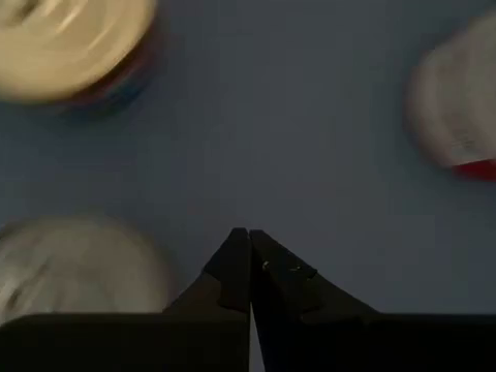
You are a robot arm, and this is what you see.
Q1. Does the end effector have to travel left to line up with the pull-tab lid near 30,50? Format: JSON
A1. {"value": true}

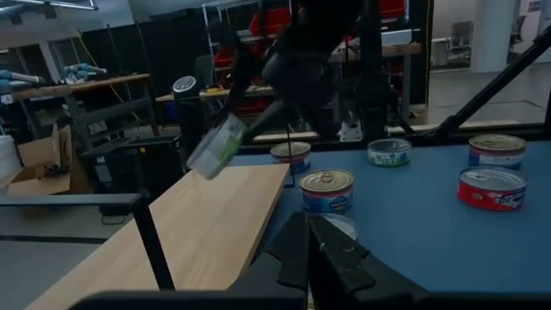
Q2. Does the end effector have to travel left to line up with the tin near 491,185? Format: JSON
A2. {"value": false}

